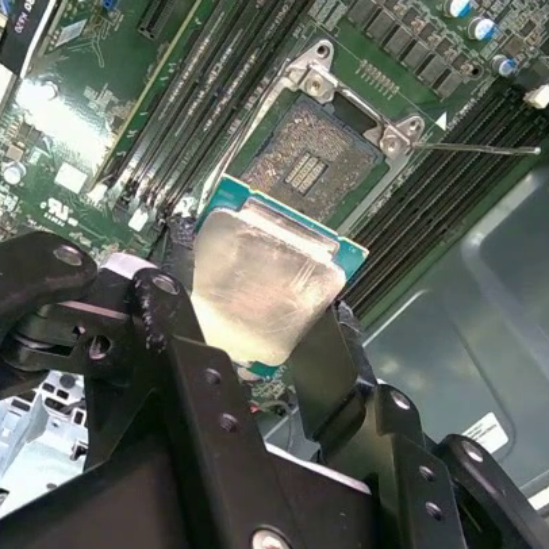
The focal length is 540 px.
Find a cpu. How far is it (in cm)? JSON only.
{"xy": [268, 279], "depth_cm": 14.8}
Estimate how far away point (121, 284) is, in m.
0.119
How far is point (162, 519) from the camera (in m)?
0.069
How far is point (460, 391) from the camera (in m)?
0.237
